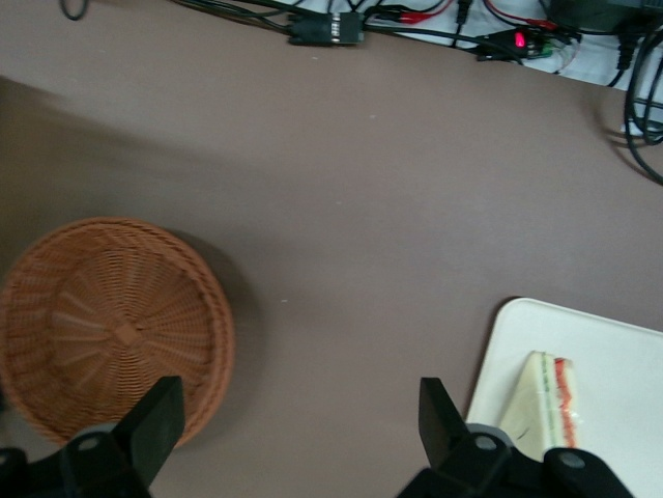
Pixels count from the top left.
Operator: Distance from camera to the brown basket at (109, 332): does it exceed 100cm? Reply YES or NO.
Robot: NO
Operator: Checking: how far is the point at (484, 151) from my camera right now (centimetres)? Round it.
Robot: Around 49cm.
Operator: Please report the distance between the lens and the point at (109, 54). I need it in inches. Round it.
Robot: Its depth is about 20in.
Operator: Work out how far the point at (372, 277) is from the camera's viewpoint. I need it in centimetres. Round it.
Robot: Maybe 51cm.
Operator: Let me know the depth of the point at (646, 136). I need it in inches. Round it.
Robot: Maybe 19in.
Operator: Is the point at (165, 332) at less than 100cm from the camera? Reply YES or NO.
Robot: YES
